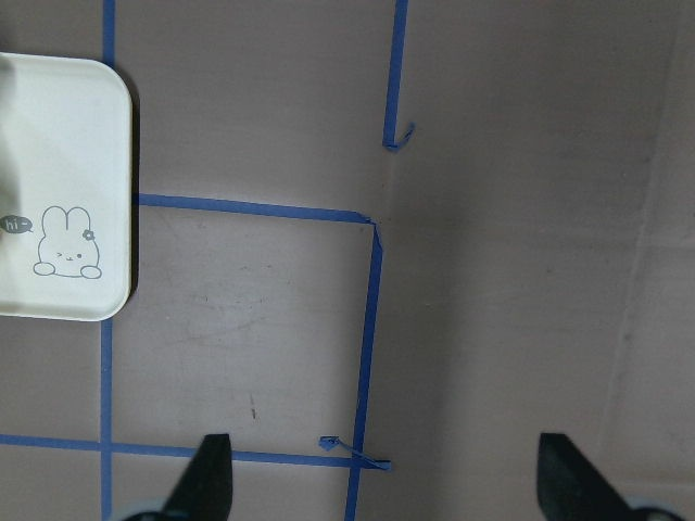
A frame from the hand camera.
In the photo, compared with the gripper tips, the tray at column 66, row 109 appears higher.
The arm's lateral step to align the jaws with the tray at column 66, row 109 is 25.4 cm left.
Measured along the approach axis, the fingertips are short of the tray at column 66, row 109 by 28.2 cm.
